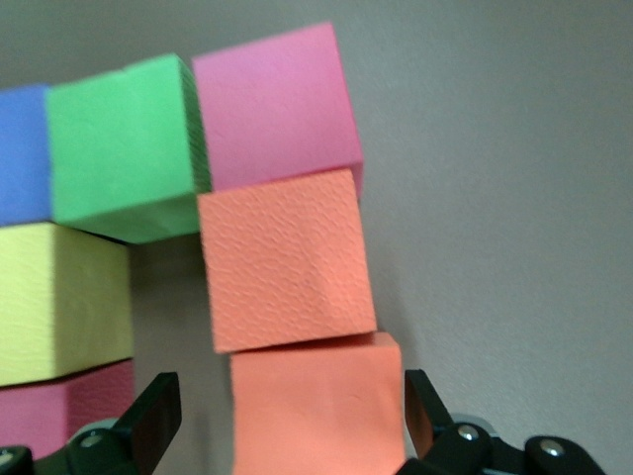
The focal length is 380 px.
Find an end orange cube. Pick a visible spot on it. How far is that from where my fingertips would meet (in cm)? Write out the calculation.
Where the fingertips would meet: pixel (293, 378), depth ≈ 16.4 cm
End orange cube: pixel (316, 406), depth ≈ 12.7 cm
Forward = object depth - fingertip depth = 12.7 - 16.4 = -3.7 cm
Right of the fingertips ≈ 1.0 cm
Down from the fingertips ≈ -0.4 cm
Distance = √(forward² + right² + down²) = √((-3.7)² + 1.0² + (-0.4)²) = 3.9 cm
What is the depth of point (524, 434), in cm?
17.8
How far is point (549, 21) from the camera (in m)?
0.202
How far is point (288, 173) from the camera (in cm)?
14.3
